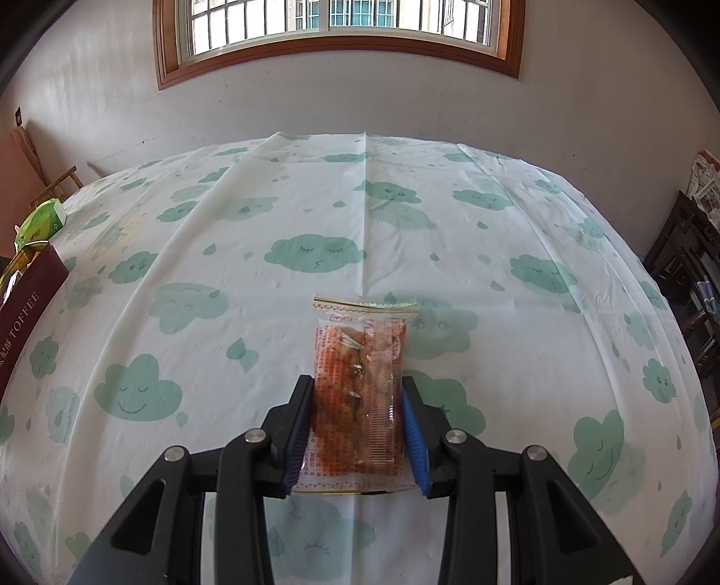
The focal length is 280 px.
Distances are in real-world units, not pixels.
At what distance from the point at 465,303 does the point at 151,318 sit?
21.1 centimetres

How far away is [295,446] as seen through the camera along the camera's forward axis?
78mm

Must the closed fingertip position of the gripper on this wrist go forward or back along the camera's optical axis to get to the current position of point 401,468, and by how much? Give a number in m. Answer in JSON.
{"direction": "back", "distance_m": 0.033}

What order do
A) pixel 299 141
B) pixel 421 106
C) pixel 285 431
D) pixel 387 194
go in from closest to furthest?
pixel 285 431 → pixel 387 194 → pixel 299 141 → pixel 421 106

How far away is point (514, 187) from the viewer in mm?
302

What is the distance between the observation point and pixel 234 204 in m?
0.248

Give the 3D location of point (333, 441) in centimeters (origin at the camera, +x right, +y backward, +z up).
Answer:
(-0.8, -10.0, -5.1)

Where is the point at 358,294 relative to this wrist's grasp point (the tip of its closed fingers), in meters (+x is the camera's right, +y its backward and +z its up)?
(0.001, -0.039, 0.046)

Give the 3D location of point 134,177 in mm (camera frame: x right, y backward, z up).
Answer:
(-438, -369, 264)

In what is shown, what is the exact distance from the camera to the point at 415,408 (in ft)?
0.308

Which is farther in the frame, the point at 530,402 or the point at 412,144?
the point at 412,144

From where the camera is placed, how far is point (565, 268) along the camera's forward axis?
0.195 m

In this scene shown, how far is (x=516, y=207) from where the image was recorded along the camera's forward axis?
0.262 metres

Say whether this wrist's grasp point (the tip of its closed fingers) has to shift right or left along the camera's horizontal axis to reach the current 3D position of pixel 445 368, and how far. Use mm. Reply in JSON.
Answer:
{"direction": "right", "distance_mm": 46}

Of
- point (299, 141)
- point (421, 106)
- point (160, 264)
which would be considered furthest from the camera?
point (421, 106)

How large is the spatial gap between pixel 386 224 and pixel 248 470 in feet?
0.664

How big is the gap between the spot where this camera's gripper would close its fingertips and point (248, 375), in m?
0.056

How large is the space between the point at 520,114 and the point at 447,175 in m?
0.970

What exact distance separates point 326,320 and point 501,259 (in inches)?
5.94

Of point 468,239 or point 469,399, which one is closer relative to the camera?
point 469,399

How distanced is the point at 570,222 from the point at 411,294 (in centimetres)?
27.4

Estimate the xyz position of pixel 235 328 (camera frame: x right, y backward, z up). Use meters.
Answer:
(-0.070, -0.151, -0.010)

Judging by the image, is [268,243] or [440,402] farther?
[268,243]

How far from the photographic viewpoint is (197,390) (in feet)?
0.408

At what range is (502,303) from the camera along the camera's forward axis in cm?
16.7

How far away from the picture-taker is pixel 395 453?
9.8 centimetres

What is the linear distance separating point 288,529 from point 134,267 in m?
0.239
